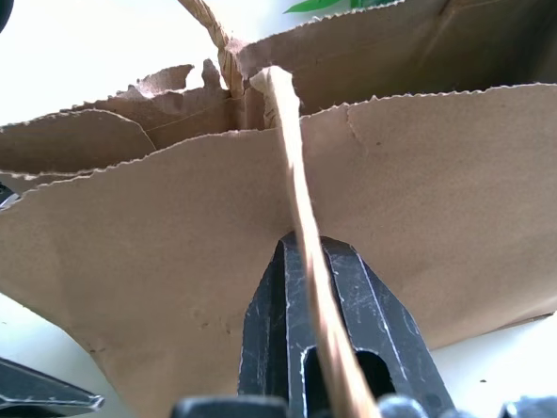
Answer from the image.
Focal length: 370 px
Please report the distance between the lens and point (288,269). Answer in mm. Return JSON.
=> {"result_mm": 74}
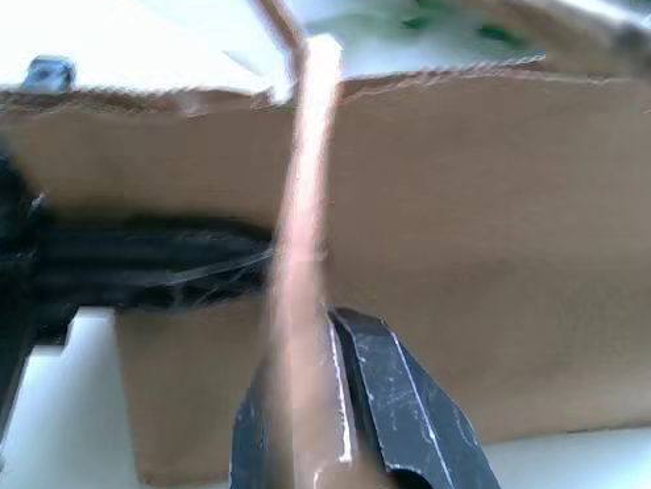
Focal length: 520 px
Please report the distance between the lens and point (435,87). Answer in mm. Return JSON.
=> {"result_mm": 89}
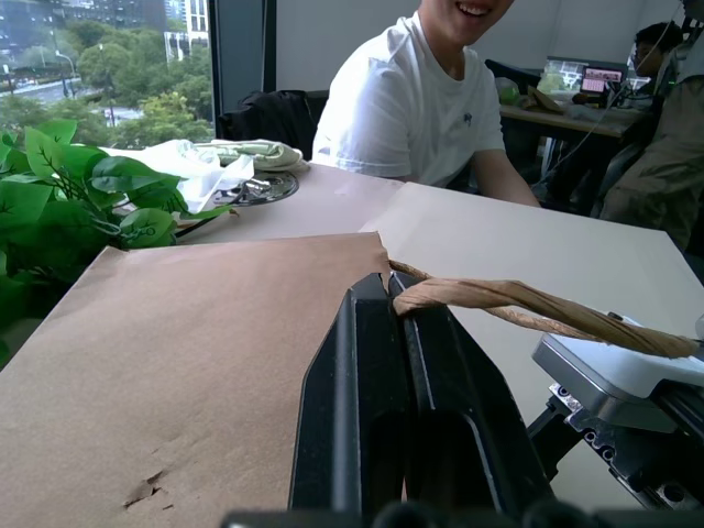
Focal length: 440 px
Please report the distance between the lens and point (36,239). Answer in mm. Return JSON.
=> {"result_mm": 342}
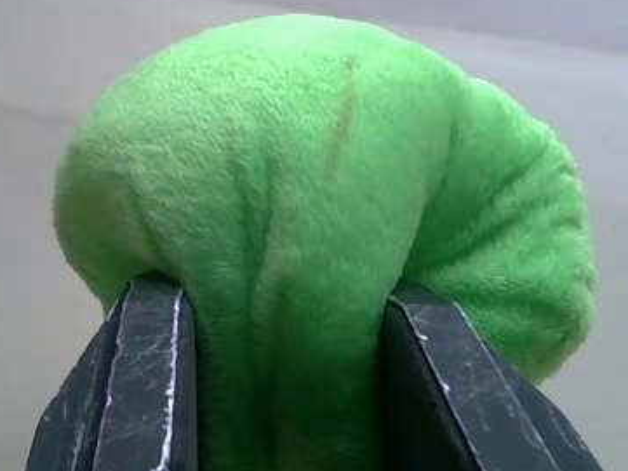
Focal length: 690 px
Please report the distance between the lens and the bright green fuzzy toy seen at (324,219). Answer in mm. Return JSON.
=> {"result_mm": 78}
